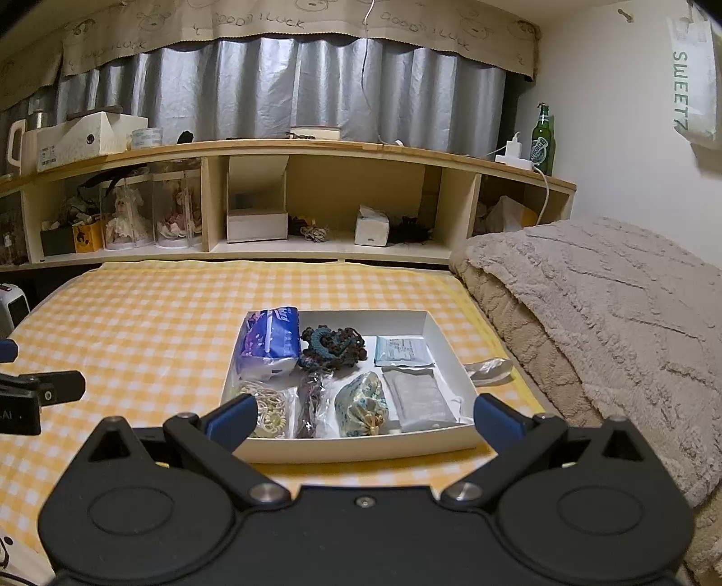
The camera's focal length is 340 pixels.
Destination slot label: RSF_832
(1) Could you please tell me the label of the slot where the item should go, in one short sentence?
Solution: The destination slot label is RSF_832.
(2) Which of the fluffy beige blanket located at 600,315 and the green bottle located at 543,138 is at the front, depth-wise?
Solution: fluffy beige blanket
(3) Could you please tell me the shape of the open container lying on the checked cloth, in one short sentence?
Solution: It is rectangular.
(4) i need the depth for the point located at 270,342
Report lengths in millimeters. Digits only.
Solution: 464
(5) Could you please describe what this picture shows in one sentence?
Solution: A robot gripper is in front of a bed with a checked cover, where a shallow open container holds several small packets and other items, with a shelf and a curtain behind.
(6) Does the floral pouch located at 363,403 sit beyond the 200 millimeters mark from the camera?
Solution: yes
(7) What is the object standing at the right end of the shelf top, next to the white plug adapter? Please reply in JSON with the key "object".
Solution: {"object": "green bottle"}
